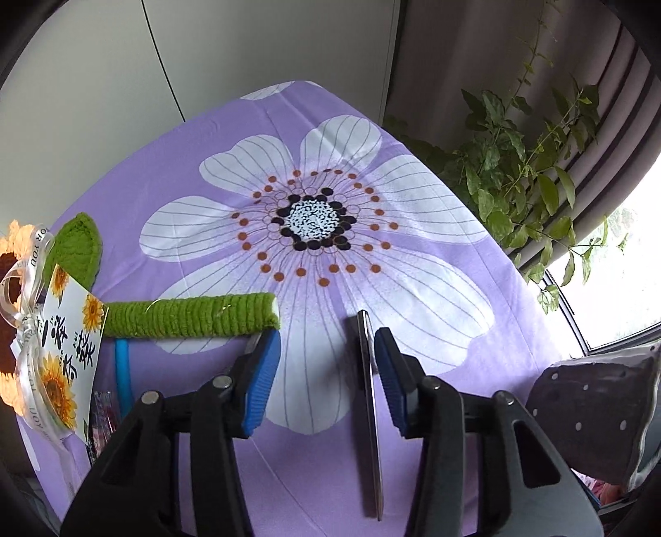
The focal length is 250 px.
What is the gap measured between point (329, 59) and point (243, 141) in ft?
1.39

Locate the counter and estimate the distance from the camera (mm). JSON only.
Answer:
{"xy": [413, 289], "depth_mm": 145}

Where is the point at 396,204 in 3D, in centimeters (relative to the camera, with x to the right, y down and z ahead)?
(4.5, -4.6, 17.1)

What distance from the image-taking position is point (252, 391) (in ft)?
0.25

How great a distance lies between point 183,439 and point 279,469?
2.35 inches

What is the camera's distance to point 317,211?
166mm

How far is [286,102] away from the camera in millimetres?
228

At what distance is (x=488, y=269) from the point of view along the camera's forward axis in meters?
0.15

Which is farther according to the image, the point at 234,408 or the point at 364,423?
the point at 364,423

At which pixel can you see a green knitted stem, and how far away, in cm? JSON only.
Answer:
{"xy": [190, 316], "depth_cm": 11.5}

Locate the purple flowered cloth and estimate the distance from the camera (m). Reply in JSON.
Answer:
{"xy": [231, 136], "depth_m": 0.204}

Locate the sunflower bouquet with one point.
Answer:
(25, 310)

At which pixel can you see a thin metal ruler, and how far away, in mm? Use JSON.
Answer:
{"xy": [369, 397], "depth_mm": 119}

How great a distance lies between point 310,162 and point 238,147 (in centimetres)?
7.3

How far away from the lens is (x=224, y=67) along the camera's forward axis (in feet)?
1.06

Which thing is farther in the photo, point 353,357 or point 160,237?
point 160,237

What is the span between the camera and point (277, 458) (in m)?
0.10

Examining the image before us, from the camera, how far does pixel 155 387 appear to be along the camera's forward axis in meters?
0.12

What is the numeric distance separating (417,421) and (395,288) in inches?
3.44

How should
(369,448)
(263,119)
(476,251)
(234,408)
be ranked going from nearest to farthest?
(234,408), (369,448), (476,251), (263,119)

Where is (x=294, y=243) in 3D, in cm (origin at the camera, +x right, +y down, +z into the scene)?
(-2.3, -1.7, 15.7)

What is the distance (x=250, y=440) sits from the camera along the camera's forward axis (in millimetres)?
109
